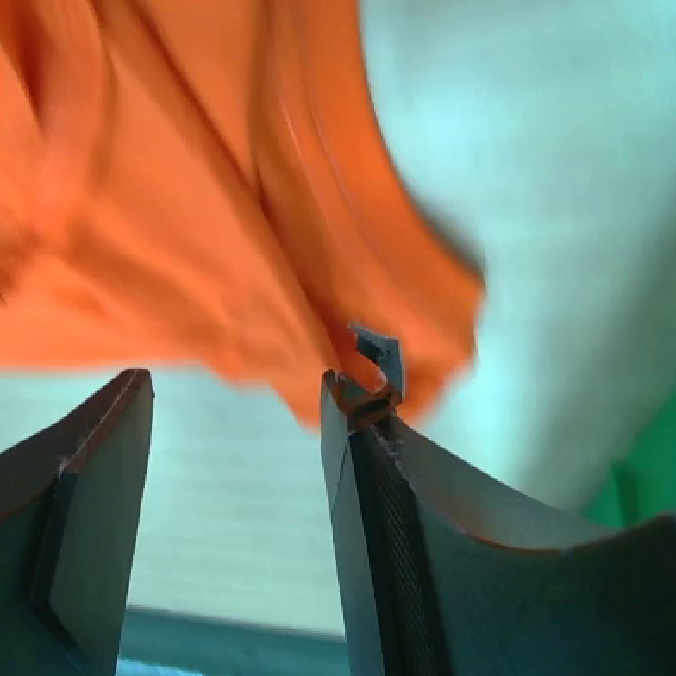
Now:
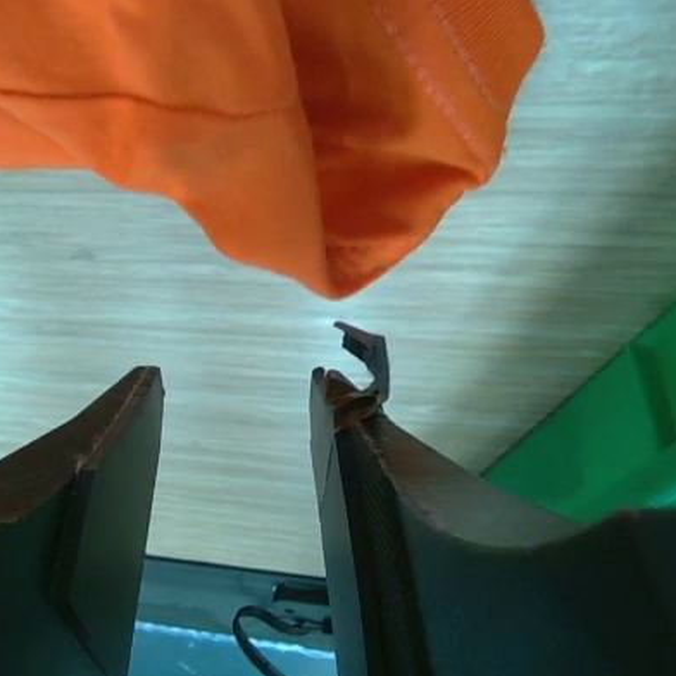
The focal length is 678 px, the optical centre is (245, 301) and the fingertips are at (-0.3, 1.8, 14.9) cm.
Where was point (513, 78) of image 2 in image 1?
[464, 309]
